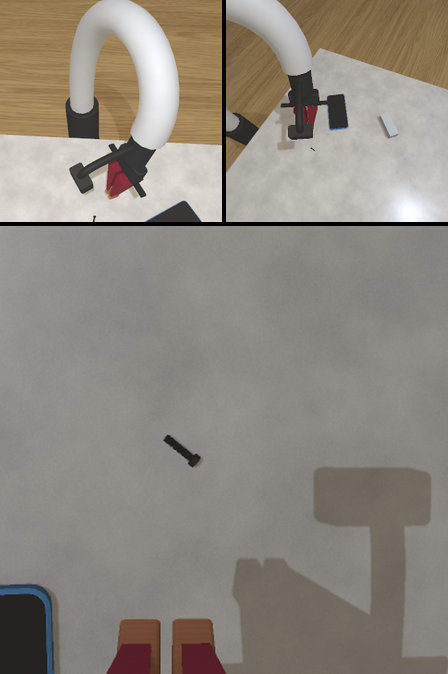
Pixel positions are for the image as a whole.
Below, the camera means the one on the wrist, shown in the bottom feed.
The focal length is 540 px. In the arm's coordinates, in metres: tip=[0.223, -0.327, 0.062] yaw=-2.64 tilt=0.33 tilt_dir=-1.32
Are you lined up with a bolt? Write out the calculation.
Bolt: at (182, 451)
Where the gripper would land: (144, 519)
Offset right in the image ≈ 0.017 m
Offset up in the image ≈ 0.032 m
Image right, in the arm's axes = (cos(yaw), sin(yaw)) = (cos(-2.64), sin(-2.64)) = (-0.877, -0.481)
Image up, in the arm's axes = (-sin(yaw), cos(yaw)) = (0.481, -0.877)
Move = offset right * image right + offset up * image up = 0.017 * (-0.877, -0.481) + 0.032 * (0.481, -0.877) = (0.000, -0.036) m
Target = tip + move = (0.223, -0.327) + (0.000, -0.036) = (0.223, -0.363) m
Distance to move = sqrt(0.000^2 + (-0.036)^2) = 0.036 m
Lined up (within 0.02 m)? 0.036 >= 0.02, so no
